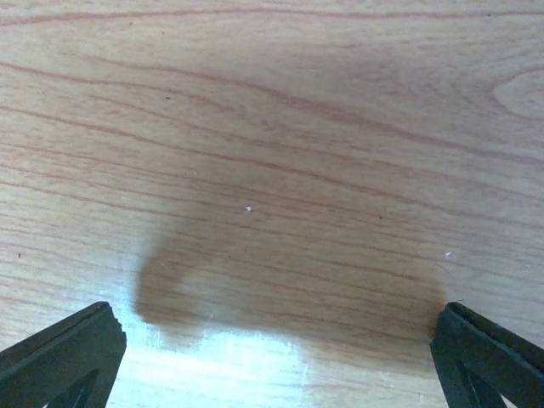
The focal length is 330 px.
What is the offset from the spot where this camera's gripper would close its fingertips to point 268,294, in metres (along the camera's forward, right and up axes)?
(0.006, -0.002, 0.006)

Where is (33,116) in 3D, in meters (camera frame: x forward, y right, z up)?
(0.101, -0.073, 0.027)

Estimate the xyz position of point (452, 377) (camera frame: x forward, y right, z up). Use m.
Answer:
(0.083, 0.045, -0.044)

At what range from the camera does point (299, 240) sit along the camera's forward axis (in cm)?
9.9

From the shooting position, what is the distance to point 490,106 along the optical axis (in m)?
0.090

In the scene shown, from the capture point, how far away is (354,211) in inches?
3.79

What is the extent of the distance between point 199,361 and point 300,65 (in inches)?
3.75

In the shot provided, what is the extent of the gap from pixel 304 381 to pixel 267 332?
0.77 inches

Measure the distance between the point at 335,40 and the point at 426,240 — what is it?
2.44 inches

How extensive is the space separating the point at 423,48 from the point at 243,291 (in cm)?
8.6

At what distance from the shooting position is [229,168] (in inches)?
3.85

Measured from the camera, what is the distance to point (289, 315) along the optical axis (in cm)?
10.2

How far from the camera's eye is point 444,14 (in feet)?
0.288

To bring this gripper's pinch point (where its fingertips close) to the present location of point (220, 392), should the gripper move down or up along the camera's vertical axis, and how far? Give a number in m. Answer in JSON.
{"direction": "down", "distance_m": 0.027}

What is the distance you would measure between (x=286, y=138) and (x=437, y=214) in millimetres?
48

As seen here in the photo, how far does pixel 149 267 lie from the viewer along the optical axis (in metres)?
0.104

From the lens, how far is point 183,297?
4.09 inches

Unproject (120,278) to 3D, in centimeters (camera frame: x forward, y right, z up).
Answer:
(10.5, -4.8, -2.4)

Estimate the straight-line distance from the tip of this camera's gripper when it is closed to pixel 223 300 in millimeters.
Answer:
18

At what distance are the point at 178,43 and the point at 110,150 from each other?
3.7cm

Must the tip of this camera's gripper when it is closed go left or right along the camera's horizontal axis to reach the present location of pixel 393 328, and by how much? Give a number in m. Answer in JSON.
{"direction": "right", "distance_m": 0.035}

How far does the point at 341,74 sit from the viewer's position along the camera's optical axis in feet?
0.301
